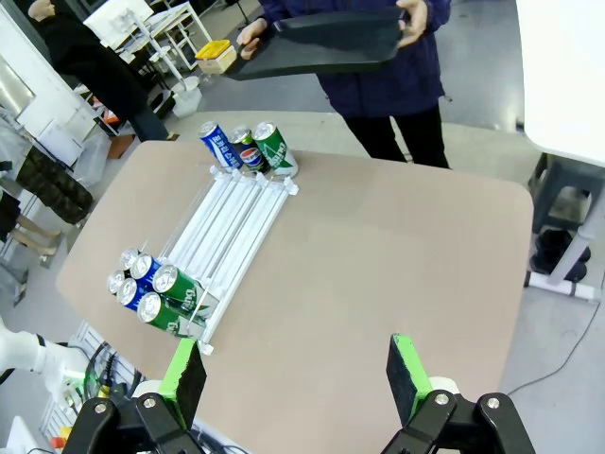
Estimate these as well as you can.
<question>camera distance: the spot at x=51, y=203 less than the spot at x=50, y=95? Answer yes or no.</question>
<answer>yes</answer>
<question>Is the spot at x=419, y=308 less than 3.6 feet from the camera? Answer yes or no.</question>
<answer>yes</answer>
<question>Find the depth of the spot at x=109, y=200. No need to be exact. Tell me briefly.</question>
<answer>3 feet, roughly.</answer>
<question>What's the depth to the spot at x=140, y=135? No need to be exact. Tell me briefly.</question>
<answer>8 feet, roughly.</answer>
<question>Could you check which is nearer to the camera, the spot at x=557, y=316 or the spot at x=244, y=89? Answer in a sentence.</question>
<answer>The spot at x=557, y=316 is closer.</answer>
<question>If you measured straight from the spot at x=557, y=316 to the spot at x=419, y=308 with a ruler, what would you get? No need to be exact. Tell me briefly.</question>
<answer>Close to 4 feet.</answer>
